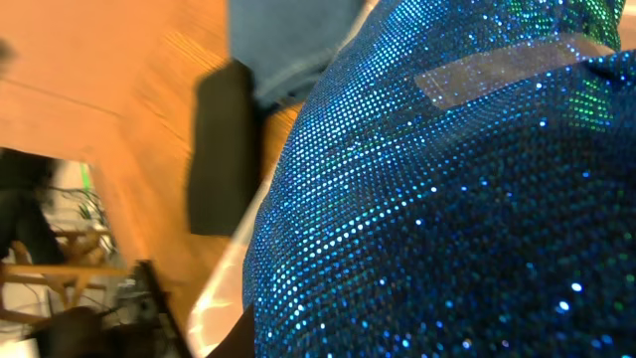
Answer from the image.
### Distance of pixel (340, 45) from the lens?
14.8 inches from the camera.

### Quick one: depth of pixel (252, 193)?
Approximately 17.1 inches.

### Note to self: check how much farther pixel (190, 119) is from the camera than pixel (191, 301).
5.0 inches behind.

